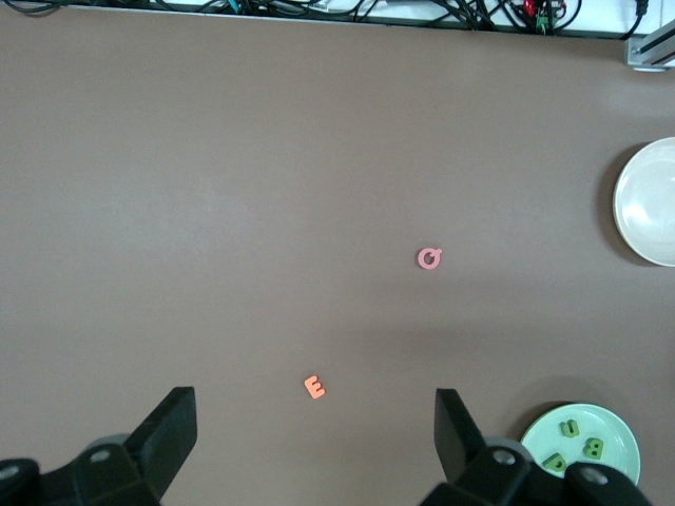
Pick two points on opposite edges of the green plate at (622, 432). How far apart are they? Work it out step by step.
True size ~ 18.0 cm
Opposite edges: (523, 435), (638, 447)
Apparent size = sqrt((638 - 523)**2 + (447 - 435)**2) = 116 px
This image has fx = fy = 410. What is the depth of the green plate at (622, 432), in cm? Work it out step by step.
Distance = focal length * true size / apparent size = 410 * 18.0 / 116 = 63.6 cm
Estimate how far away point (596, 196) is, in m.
0.641
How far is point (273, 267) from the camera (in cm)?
61.6
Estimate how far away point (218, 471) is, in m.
0.620
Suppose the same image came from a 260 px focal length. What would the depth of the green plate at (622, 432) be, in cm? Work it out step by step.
Distance = focal length * true size / apparent size = 260 * 18.0 / 116 = 40.3 cm
